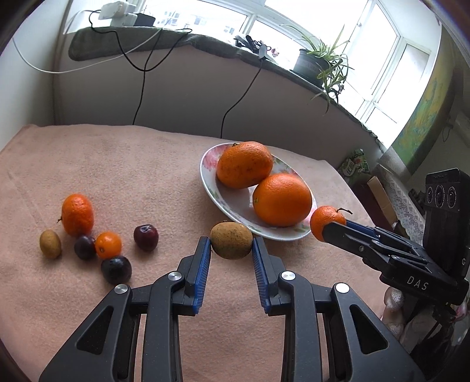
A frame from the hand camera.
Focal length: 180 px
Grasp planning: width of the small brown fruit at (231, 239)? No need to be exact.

0.03 m

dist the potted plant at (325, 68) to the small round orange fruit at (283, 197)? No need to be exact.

0.49 m

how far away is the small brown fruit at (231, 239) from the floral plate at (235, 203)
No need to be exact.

0.11 m

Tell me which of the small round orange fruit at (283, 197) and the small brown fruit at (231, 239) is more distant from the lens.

the small round orange fruit

